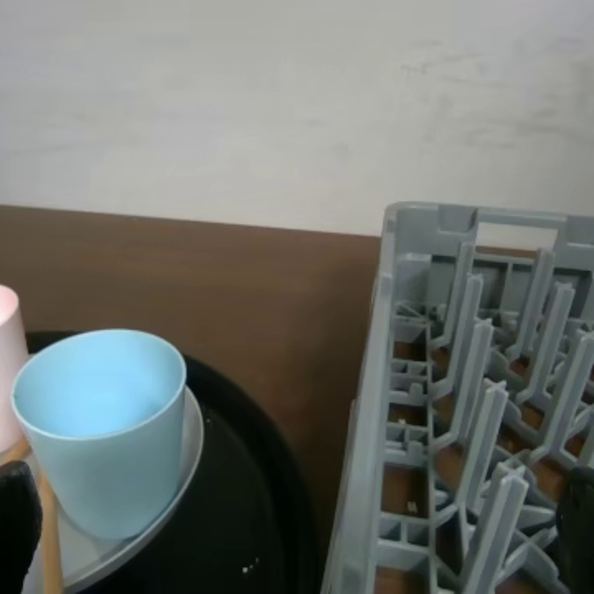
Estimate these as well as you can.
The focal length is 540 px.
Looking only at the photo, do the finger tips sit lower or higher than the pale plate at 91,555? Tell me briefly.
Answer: In the photo, the finger tips appear higher than the pale plate at 91,555.
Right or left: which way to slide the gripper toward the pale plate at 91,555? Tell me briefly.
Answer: From what I can see, left.
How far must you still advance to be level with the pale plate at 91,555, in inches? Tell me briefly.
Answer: 4.3 in or so.
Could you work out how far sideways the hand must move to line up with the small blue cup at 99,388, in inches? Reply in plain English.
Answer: 3.9 in to the left to line up with the small blue cup at 99,388.
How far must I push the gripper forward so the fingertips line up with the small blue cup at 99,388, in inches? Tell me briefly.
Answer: Something like 6.3 in.
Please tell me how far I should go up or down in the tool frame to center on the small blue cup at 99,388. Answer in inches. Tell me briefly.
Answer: You'd move 3.5 in down.
